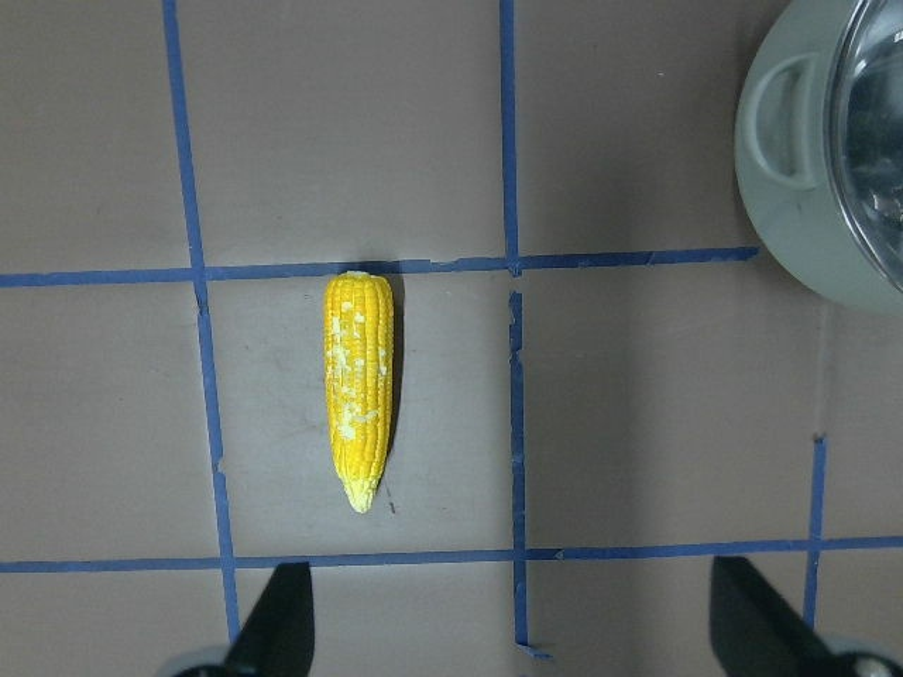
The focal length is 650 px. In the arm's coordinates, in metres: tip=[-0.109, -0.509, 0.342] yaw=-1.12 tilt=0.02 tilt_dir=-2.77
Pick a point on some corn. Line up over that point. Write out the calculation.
Corn: pixel (359, 296)
Going straight down, the gripper lands at: (475, 356)
Error right in the picture ≈ -0.080 m
Error up in the picture ≈ 0.051 m
Picture right, in the arm's axes = (cos(yaw), sin(yaw)) = (cos(-1.12), sin(-1.12)) = (0.436, -0.900)
Picture up, in the arm's axes = (-sin(yaw), cos(yaw)) = (0.900, 0.436)
Move = error right * picture right + error up * picture up = -0.080 * (0.436, -0.900) + 0.051 * (0.900, 0.436) = (0.011, 0.094) m
Goal = tip + move = (-0.109, -0.509) + (0.011, 0.094) = (-0.098, -0.415) m
Length of the move = sqrt(0.011^2 + 0.094^2) = 0.095 m
Already lined up (within 0.02 m)? 0.095 >= 0.02, so no
